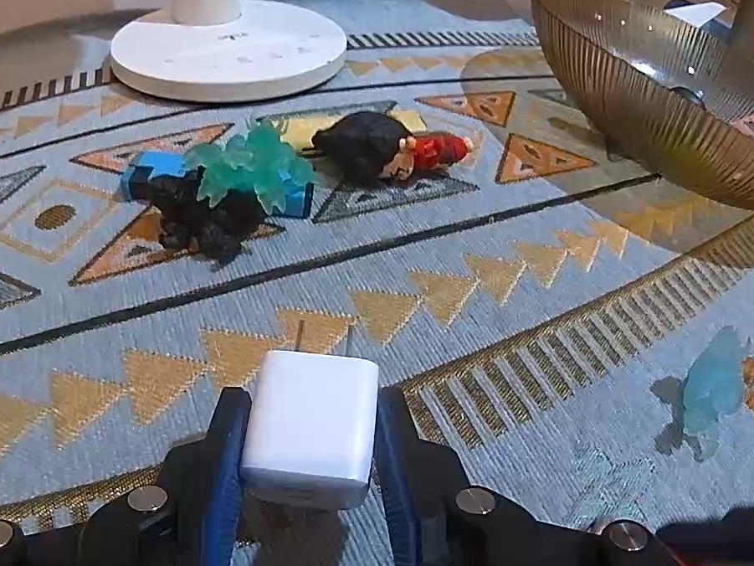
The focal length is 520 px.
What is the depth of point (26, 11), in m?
0.32
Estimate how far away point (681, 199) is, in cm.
25.7
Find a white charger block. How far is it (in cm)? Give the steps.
Location: (311, 419)
Edges: (247, 423), (373, 436)
Apparent size = √((373 - 247)² + (436 - 423)²) = 127 px
Actual size ≈ 2.6 cm
Distance = focal length · actual size / apparent size = 520 · 2.6 / 127 = 10.6 cm
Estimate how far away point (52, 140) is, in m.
0.24
